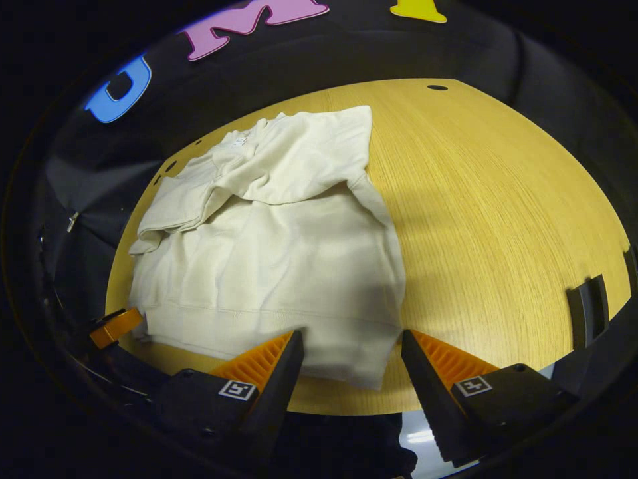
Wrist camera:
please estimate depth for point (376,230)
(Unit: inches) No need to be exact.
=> 7 inches
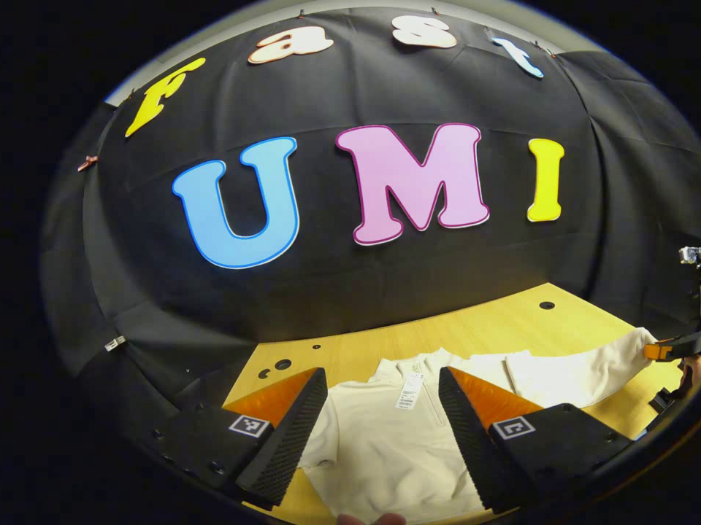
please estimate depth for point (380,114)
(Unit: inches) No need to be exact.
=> 17 inches
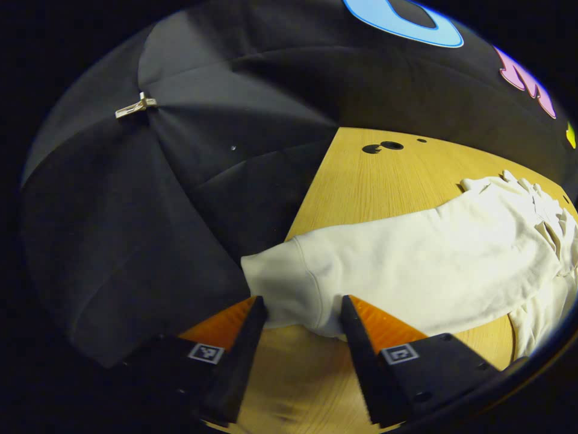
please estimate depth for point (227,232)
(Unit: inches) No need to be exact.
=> 20 inches
